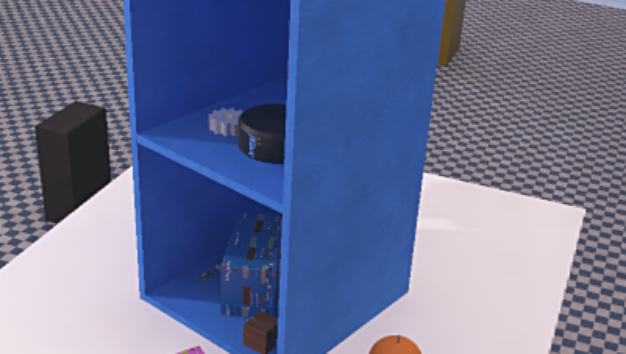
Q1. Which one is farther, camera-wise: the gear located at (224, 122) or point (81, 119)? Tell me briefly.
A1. I'd go with point (81, 119).

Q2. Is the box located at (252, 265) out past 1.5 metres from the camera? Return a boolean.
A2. False

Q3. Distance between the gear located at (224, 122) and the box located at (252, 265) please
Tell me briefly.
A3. I get 0.171 metres.

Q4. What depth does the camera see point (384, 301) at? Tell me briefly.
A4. That's 1.118 metres.

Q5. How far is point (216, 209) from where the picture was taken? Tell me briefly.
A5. 1.163 metres, roughly.

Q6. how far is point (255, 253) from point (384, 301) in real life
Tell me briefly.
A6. The distance is about 0.175 metres.

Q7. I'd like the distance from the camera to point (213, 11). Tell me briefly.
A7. Depth: 1.034 metres.

